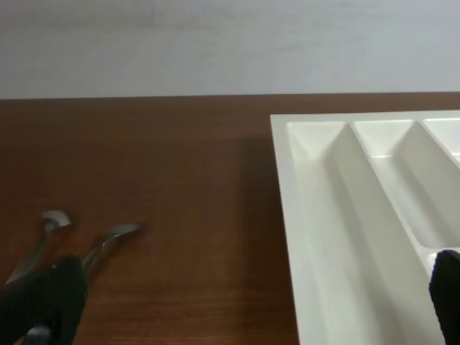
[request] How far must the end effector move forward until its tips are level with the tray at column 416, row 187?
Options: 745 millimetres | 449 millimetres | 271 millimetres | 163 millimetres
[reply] 271 millimetres
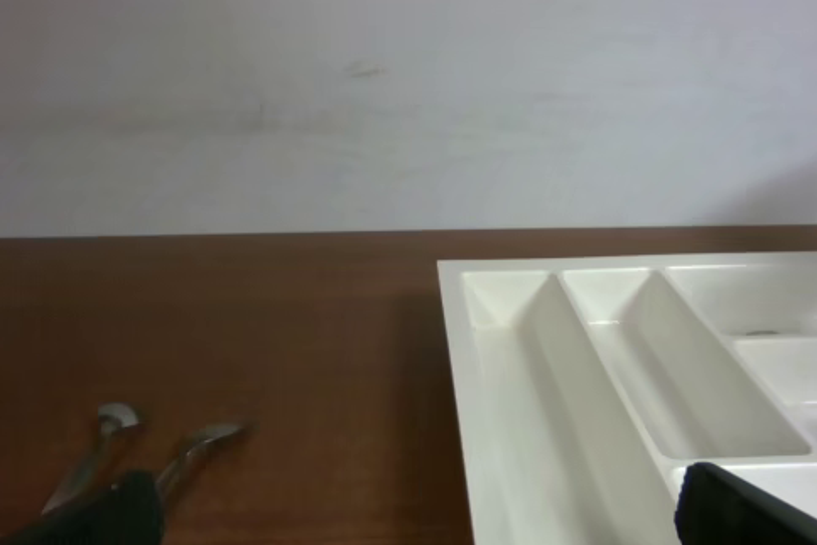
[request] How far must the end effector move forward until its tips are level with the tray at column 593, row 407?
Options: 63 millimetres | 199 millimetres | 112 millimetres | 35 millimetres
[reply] 199 millimetres
